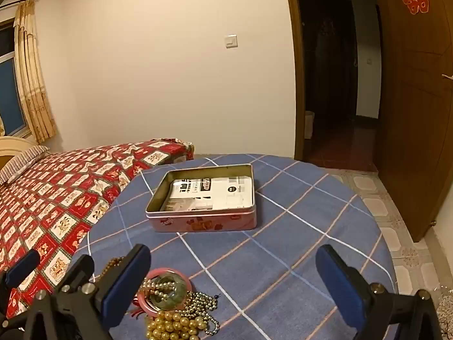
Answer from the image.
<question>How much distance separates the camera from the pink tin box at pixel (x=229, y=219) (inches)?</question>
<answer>12.6in</answer>
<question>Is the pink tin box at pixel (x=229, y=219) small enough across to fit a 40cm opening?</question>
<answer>yep</answer>
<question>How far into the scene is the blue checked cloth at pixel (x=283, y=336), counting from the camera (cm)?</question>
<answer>17.5cm</answer>
